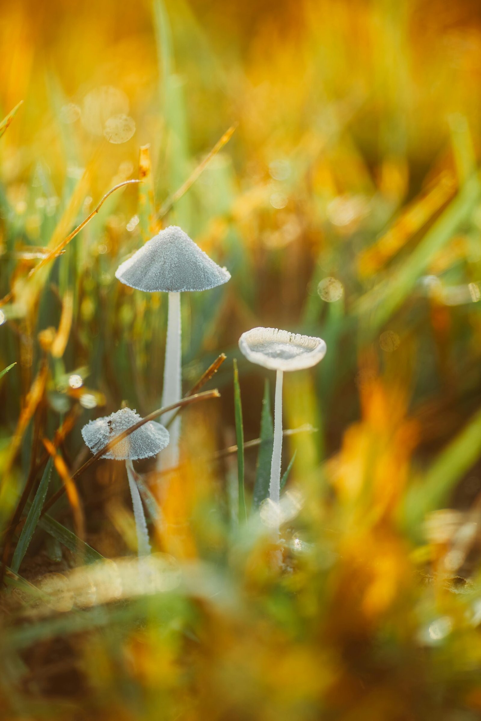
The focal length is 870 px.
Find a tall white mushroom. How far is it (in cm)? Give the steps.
Pixel: (174, 280)
Endpoints: (172, 226), (172, 466)
Apparent size = 466 - 226 = 240 px
Actual size: about 4.5 cm
Depth = focal length * actual size / apparent size = 870 * 4.5 / 240 = 16.3 cm
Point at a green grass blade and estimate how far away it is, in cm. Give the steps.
Pixel: (239, 442)
Endpoints: (235, 360), (242, 521)
Apparent size = sqrt((242 - 235)^2 + (521 - 360)^2) = 161 px
Actual size: about 3.0 cm
Depth = focal length * actual size / apparent size = 870 * 3.0 / 161 = 16.2 cm
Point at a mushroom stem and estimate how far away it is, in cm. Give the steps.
Pixel: (172, 382)
Endpoints: (169, 467), (175, 293)
Apparent size = sqrt((175 - 169)^2 + (467 - 293)^2) = 174 px
Actual size: about 3.6 cm
Depth = focal length * actual size / apparent size = 870 * 3.6 / 174 = 18.0 cm
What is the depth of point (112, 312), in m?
0.199
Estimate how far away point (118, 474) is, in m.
0.189
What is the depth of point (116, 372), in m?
0.200
